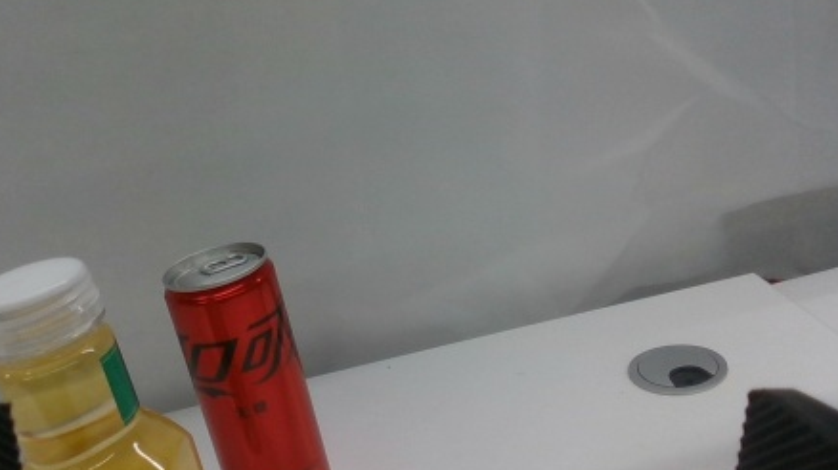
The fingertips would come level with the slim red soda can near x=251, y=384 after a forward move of 27.6 centimetres.
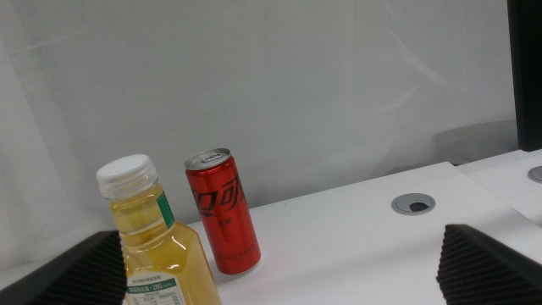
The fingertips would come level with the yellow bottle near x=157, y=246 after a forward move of 14.5 centimetres.
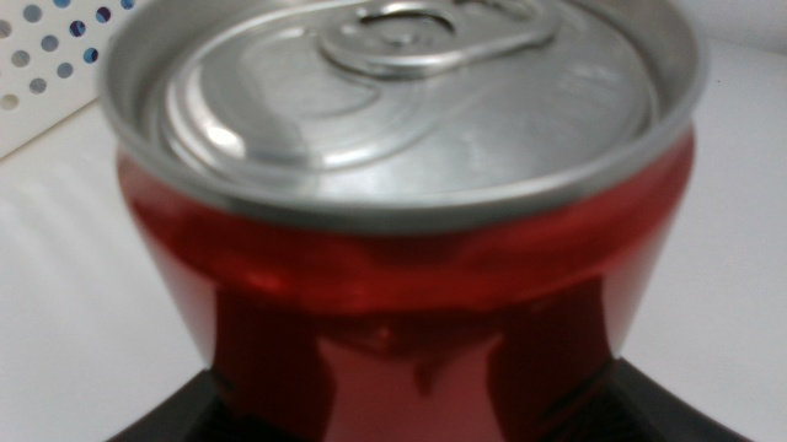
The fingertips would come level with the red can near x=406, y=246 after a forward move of 11.2 centimetres.
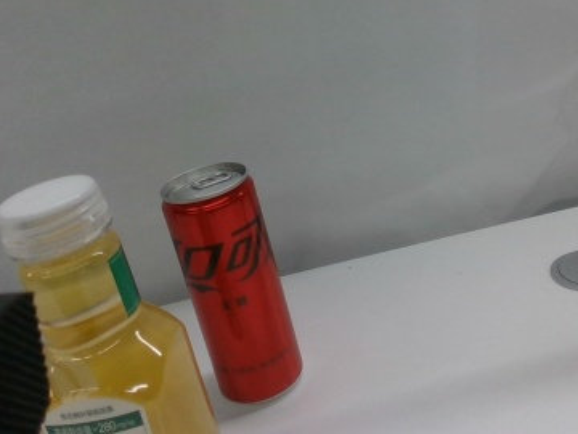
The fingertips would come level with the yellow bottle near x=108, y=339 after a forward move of 14.4 centimetres.
